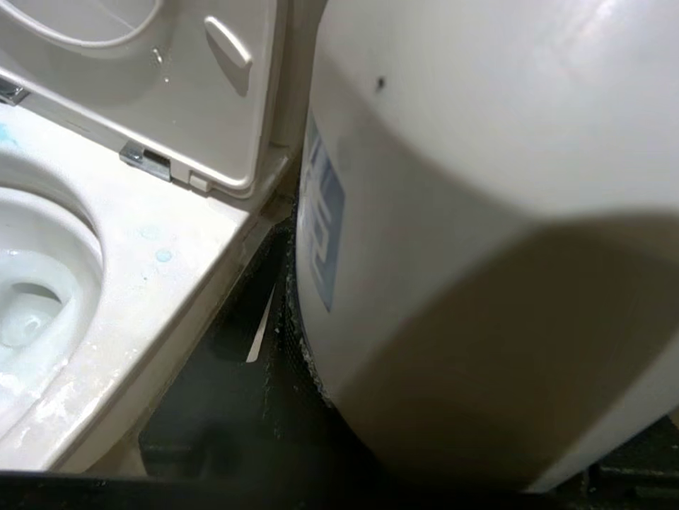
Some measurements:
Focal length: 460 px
In the real scene, the surface at column 111, row 141 and the surface at column 114, row 63 are separated by 0.094 meters, point to point.
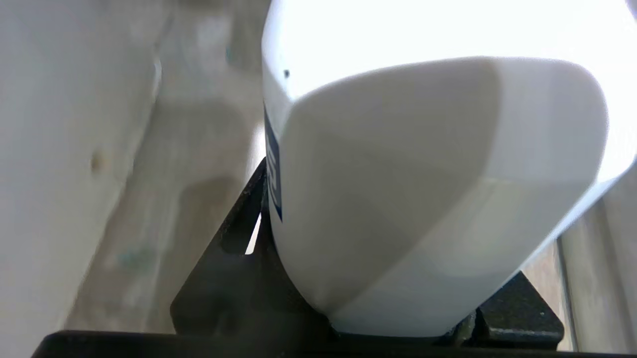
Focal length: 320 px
In the real scene, the surface at column 32, row 123 and the surface at column 620, row 294 are separated by 0.383 meters, point to point.
